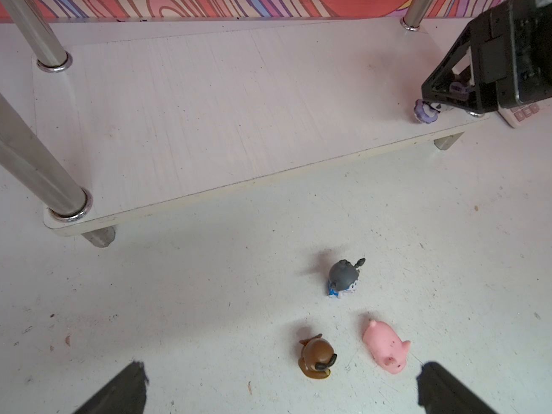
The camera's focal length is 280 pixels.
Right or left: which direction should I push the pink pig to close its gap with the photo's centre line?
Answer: left
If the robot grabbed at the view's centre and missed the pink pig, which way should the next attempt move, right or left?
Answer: right
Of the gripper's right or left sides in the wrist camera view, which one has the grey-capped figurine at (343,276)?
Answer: right
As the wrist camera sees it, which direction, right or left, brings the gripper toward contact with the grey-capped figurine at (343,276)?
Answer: right
